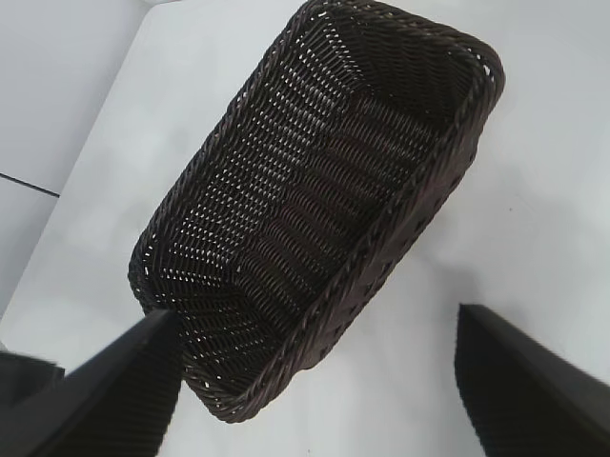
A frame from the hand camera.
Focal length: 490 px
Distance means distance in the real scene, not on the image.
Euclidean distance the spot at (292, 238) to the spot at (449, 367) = 16.0 cm
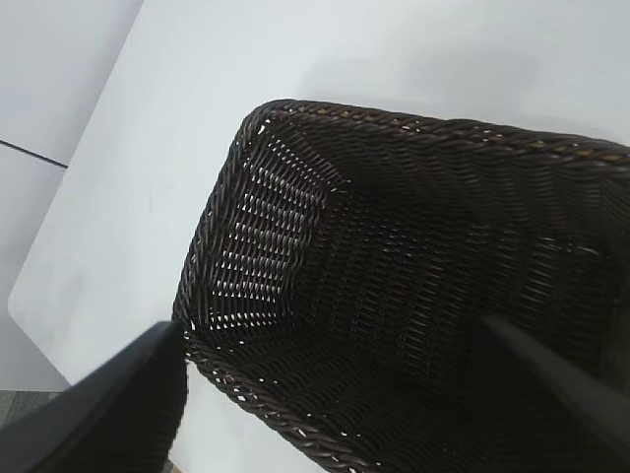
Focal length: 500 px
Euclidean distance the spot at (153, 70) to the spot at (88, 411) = 62.9 cm
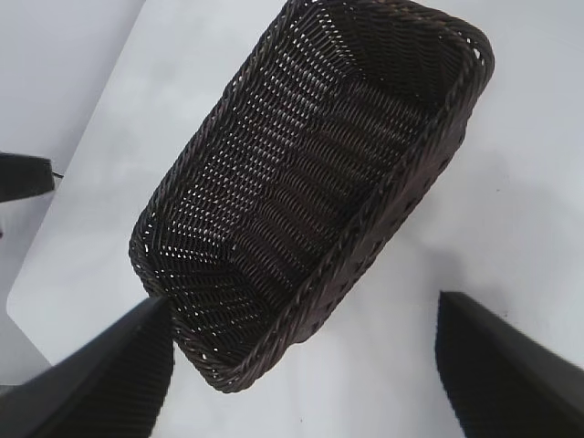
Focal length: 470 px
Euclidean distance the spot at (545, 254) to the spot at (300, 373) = 20.0 cm
